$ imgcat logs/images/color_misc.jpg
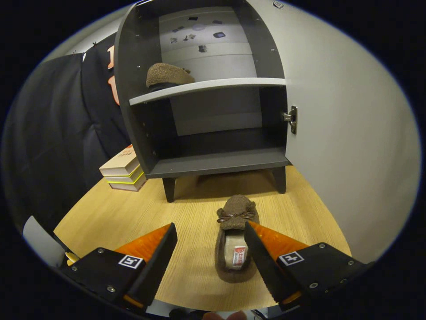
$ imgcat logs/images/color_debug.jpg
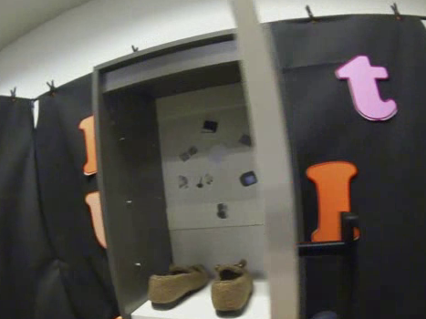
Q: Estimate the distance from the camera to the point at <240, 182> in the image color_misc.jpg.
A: About 40.2 centimeters from the camera.
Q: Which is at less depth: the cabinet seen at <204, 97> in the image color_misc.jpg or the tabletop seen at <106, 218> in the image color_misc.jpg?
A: The nearer one is the tabletop.
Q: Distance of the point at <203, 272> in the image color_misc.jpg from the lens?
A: Looks like 18.4 centimeters.
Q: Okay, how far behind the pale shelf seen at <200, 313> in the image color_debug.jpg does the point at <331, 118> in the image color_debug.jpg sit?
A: It's 40.2 centimeters deeper.
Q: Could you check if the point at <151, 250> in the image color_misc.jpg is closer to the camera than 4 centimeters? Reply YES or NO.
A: NO
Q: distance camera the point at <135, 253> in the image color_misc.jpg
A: Roughly 7.4 centimeters.
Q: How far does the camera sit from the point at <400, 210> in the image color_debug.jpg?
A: Roughly 80.2 centimeters.
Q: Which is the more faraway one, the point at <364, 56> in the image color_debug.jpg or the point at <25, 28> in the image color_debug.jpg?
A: I'd go with the point at <25, 28> in the image color_debug.jpg.
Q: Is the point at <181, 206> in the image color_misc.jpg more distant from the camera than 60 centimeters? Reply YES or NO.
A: NO
